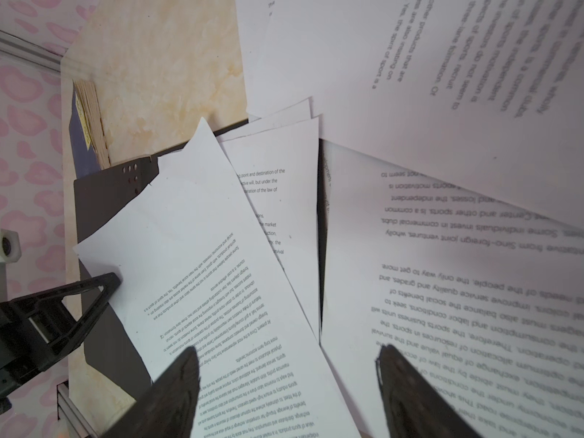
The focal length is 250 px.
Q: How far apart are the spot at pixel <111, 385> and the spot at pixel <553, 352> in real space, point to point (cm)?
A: 53.4 cm
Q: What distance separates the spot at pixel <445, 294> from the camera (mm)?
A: 129 mm
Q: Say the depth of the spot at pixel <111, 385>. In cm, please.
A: 39.0 cm
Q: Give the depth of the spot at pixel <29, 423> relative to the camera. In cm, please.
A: 53.7 cm
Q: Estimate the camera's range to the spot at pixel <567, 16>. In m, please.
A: 0.103 m
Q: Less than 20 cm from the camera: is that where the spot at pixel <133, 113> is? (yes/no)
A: no
